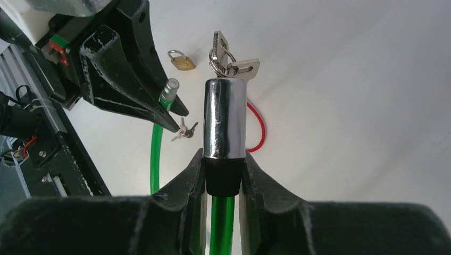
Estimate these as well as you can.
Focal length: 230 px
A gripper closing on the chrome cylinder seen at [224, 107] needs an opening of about 2.1cm.
